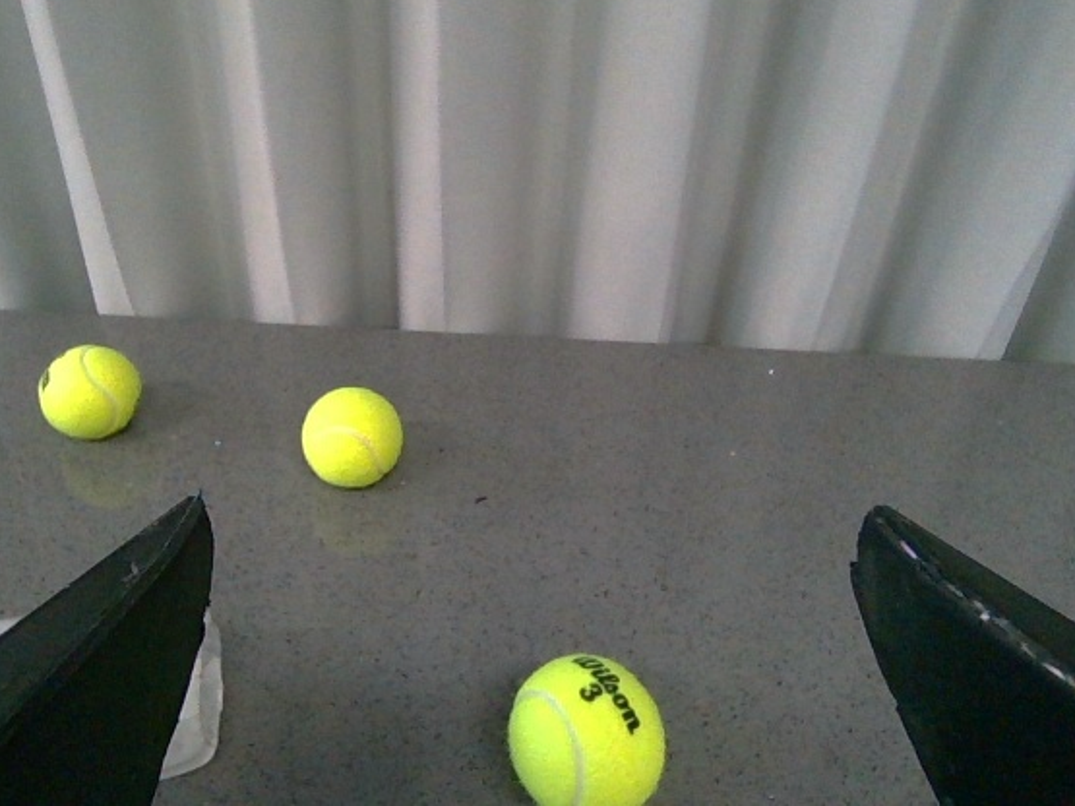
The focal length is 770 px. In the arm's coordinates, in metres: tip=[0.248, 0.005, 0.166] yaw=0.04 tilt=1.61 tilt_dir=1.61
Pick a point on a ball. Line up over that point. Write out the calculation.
Ball: pixel (587, 746)
Spot straight below the gripper: below the picture
Offset right in the picture ≈ 0.041 m
Offset up in the picture ≈ 0.123 m
Picture right, in the arm's axes = (cos(yaw), sin(yaw)) = (cos(0.04), sin(0.04)) = (0.999, 0.040)
Picture up, in the arm's axes = (-sin(yaw), cos(yaw)) = (-0.040, 0.999)
Move = offset right × picture right + offset up × picture up = 0.041 × (0.999, 0.040) + 0.123 × (-0.040, 0.999) = (0.036, 0.125) m
Goal = tip + move = (0.248, 0.005) + (0.036, 0.125) = (0.284, 0.130) m
Distance to move = √(0.036² + 0.125²) = 0.130 m
Lined up already (within 0.02 m)? 0.130 ≥ 0.02, so no
